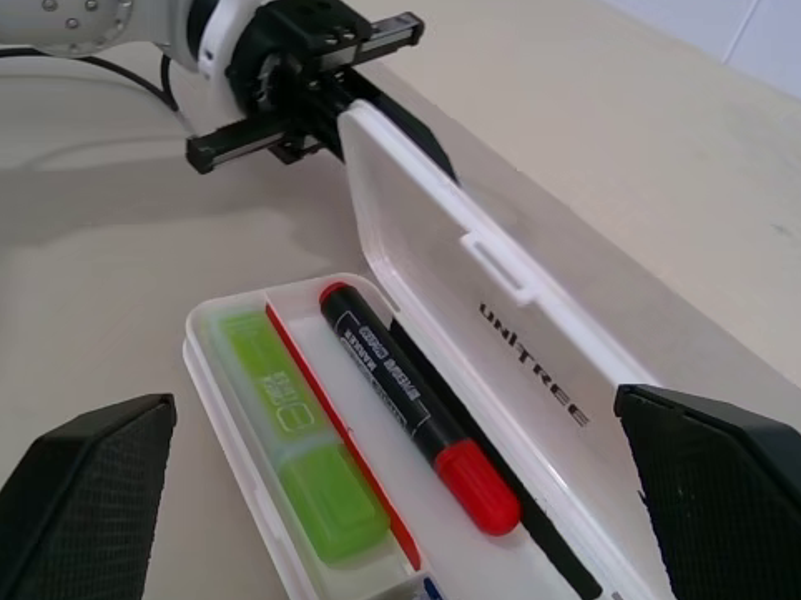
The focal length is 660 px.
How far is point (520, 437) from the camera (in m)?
0.24
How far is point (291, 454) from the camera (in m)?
0.23
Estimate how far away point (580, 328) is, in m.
0.18
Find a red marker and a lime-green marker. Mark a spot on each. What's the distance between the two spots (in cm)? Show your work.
Red marker: at (459, 461), depth: about 23.3 cm
Lime-green marker: at (341, 514), depth: about 21.3 cm
Gap in the image plane: about 4.4 cm
Depth gap = 23.3 - 21.3 = 2.0 cm
Straight-line distance = sqrt(gap in the image plane^2 + depth gap^2) = sqrt(4.4^2 + 2.0^2) = 4.8 cm
